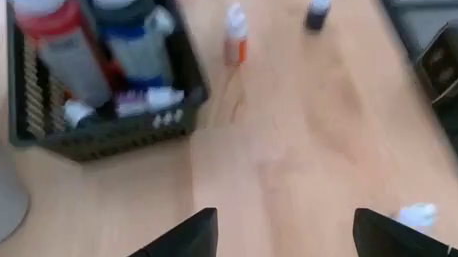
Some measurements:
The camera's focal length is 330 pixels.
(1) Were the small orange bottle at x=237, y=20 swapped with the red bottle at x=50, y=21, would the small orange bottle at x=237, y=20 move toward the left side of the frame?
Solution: Yes.
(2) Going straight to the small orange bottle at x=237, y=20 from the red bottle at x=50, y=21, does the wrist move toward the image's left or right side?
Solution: Right.
